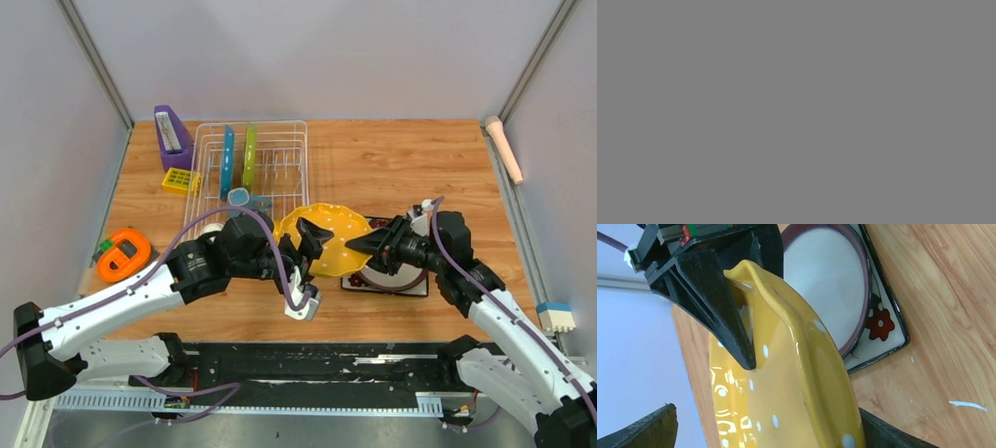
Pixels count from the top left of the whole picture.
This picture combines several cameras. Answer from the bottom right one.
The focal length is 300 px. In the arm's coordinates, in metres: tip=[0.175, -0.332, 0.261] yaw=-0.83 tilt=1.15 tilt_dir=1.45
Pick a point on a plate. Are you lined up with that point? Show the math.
Plate: pixel (792, 415)
Spot straight below the gripper: (794, 406)
Offset right in the picture ≈ -0.003 m
Offset up in the picture ≈ -0.006 m
Picture right, in the arm's axes = (cos(yaw), sin(yaw)) = (cos(-0.83), sin(-0.83)) = (0.675, -0.738)
Picture up, in the arm's axes = (-sin(yaw), cos(yaw)) = (0.738, 0.675)
Move = offset right * picture right + offset up * picture up = -0.003 * (0.675, -0.738) + (-0.006) * (0.738, 0.675) = (-0.006, -0.002) m
Target = tip + move = (0.175, -0.332) + (-0.006, -0.002) = (0.169, -0.334) m
Length of the move = sqrt((-0.006)^2 + (-0.002)^2) = 0.006 m
Lined up (within 0.02 m)? 0.006 < 0.02, so yes
